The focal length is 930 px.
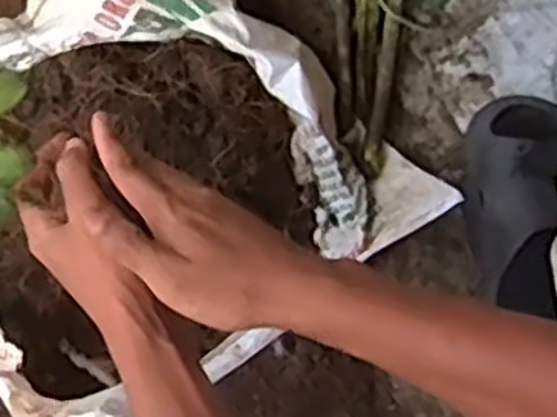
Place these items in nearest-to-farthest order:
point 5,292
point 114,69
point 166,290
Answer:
1. point 166,290
2. point 5,292
3. point 114,69

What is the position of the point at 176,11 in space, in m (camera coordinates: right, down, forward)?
(-0.088, -0.171, 0.800)

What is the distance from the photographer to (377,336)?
49.1 cm

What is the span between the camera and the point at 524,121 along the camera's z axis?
844mm

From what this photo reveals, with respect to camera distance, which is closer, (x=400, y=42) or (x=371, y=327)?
(x=371, y=327)

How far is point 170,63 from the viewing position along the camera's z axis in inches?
32.21

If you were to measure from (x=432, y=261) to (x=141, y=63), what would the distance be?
12.34 inches

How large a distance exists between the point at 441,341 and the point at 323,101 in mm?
406

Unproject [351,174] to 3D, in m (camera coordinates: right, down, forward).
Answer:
(0.064, -0.030, 0.840)

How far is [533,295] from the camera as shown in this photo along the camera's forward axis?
785 mm

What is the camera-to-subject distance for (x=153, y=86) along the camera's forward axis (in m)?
0.809

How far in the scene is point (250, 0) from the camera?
0.897 meters

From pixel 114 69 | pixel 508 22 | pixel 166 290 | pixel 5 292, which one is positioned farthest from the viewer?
pixel 508 22

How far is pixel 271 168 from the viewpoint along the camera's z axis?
831mm

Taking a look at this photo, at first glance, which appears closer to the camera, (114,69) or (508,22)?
(114,69)

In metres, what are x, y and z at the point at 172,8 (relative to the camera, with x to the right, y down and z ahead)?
(-0.092, -0.174, 0.803)

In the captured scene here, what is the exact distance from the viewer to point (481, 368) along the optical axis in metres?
0.481

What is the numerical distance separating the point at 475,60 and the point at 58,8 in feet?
1.292

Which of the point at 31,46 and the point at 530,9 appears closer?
the point at 31,46

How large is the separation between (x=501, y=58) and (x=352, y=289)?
48.2cm

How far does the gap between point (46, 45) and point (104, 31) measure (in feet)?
0.181

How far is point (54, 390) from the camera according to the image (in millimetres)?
779

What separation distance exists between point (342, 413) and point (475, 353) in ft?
1.041
